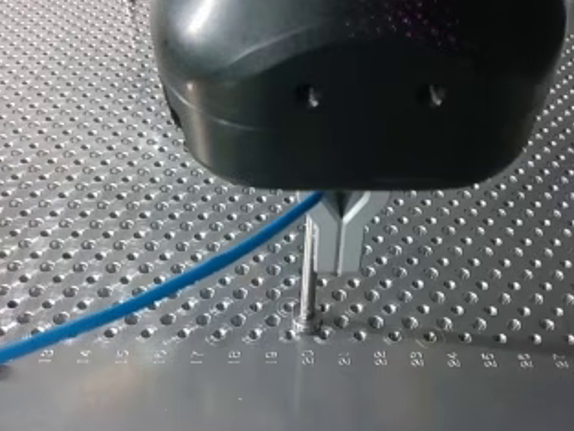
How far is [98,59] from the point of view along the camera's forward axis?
559mm

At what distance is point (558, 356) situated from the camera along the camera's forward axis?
0.306 metres

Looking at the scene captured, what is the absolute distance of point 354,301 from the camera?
0.332 m

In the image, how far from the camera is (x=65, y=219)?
1.253 ft

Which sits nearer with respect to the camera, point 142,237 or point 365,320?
point 365,320

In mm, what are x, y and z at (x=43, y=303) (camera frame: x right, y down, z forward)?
(-142, 51, 326)

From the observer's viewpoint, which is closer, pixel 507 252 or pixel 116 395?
pixel 116 395

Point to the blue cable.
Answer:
(131, 303)

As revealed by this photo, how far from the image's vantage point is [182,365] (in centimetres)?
29.6

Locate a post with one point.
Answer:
(307, 272)

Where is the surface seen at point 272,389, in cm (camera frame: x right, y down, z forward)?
(-0.8, 9.0, 28.7)

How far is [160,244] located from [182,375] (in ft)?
0.334

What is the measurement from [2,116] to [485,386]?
1.404ft

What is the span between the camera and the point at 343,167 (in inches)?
3.38

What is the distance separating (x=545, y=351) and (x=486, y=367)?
3.8cm

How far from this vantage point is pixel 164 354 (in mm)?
301

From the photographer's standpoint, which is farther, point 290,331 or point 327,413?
point 290,331

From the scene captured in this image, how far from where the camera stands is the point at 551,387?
29.1 cm

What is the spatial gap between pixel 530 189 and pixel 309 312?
0.217 m
